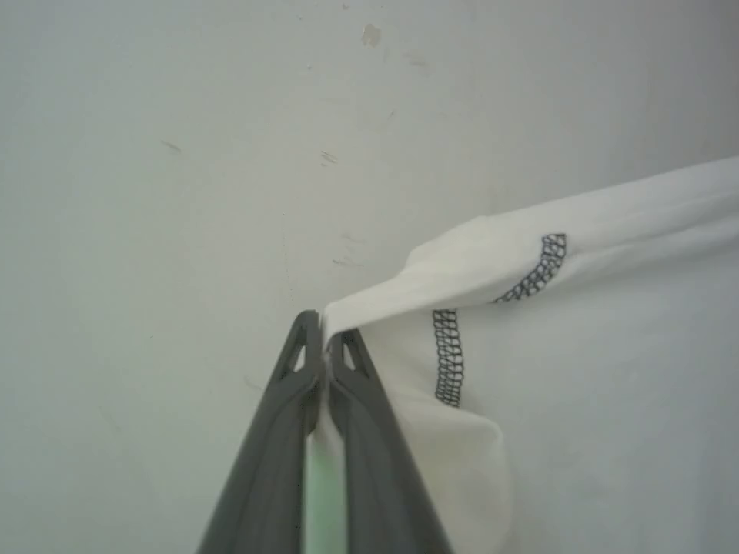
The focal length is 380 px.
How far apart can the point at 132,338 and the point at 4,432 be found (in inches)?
6.19

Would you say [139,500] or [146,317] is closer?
[146,317]

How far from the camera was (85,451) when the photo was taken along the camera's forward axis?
0.348 metres

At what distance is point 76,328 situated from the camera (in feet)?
1.015

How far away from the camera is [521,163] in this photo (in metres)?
0.370

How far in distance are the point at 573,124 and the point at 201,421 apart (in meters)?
0.466

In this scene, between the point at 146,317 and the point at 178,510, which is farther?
the point at 178,510

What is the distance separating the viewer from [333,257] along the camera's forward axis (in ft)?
1.145

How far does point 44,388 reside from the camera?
318 millimetres

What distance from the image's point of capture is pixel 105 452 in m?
0.354

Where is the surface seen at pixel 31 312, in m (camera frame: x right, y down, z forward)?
(-0.289, 0.031, 0.296)

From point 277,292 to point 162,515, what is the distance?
0.945 feet

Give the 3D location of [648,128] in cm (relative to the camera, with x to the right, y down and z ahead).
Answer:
(28.7, -15.4, 40.5)

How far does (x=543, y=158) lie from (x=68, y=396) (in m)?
0.500

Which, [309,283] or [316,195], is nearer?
[316,195]

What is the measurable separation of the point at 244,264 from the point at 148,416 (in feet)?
0.596

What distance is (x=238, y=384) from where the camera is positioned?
37.1 cm

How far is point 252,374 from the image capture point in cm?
37.1

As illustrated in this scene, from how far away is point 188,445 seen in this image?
0.377 metres

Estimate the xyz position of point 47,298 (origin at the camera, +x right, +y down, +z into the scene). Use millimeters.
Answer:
(-275, 19, 298)

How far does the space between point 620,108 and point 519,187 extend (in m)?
0.126
